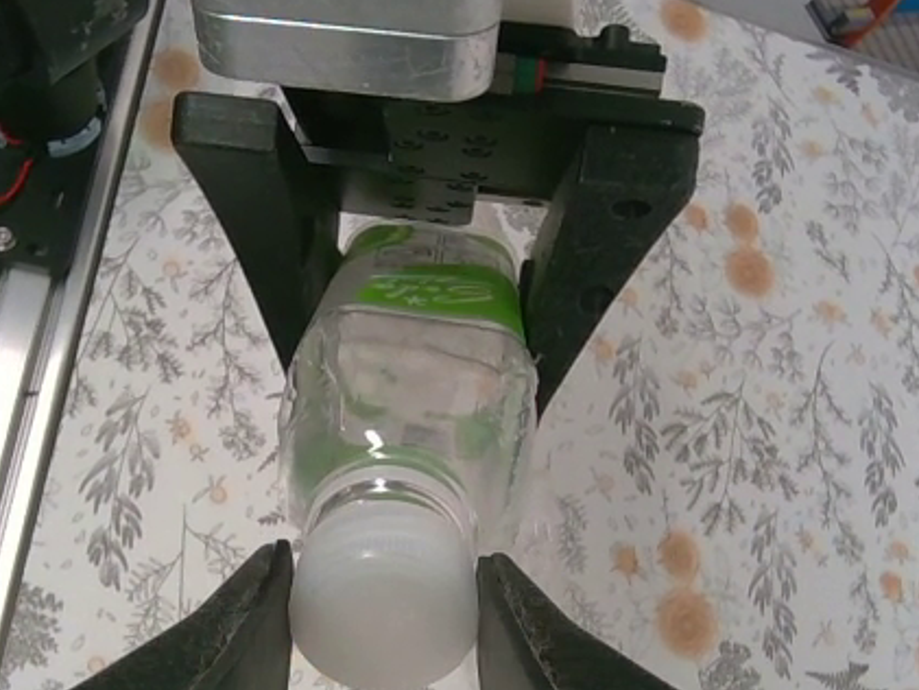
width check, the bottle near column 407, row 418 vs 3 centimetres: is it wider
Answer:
Yes
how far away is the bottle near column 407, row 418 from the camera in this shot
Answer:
Roughly 18.1 centimetres from the viewpoint.
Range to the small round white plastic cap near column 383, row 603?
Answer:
The depth is 13.9 centimetres.
